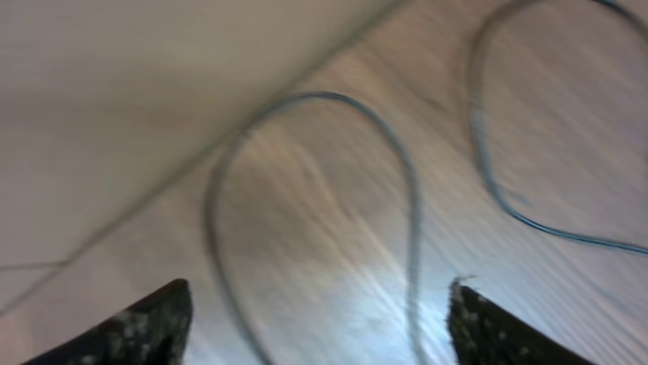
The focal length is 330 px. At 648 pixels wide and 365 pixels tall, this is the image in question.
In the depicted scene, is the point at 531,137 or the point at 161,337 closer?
the point at 161,337

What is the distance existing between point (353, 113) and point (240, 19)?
0.130 meters

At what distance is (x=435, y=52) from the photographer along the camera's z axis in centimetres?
30.4

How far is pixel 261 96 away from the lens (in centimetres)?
28.9

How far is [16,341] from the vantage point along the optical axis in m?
0.281

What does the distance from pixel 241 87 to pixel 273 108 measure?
0.048m

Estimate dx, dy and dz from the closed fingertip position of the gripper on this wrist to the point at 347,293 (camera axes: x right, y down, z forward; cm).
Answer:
(2.0, 5.8, 18.1)

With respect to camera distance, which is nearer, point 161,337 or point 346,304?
point 161,337

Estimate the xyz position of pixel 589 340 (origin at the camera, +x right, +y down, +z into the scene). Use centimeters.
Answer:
(21.4, 12.7, 26.4)

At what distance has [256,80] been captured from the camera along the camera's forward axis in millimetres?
264

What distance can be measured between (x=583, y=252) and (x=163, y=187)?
1.204ft

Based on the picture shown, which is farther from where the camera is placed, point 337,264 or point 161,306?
point 337,264

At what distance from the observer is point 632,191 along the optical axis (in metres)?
0.280

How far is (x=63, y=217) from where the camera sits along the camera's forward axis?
0.787ft

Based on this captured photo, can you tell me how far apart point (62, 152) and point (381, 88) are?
0.796 ft

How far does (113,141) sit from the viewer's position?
211mm

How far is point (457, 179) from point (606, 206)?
0.422ft

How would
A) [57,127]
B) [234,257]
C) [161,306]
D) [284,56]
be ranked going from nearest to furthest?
[161,306]
[57,127]
[284,56]
[234,257]

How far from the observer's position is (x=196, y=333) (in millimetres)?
276

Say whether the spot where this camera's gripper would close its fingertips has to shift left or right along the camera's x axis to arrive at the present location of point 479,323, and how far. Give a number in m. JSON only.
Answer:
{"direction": "right", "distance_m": 0.038}

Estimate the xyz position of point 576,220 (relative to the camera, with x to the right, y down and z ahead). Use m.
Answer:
(0.214, 0.032, 0.278)

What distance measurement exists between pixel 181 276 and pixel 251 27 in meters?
0.209

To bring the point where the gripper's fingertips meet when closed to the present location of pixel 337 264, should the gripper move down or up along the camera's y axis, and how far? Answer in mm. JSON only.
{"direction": "down", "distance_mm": 35}

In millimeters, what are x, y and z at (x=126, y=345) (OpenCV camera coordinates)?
(-40, 32, 65)

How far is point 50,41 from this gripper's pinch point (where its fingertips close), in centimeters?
15.6

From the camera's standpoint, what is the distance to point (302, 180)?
0.291m

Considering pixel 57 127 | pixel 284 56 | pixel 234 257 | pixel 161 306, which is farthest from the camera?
pixel 234 257
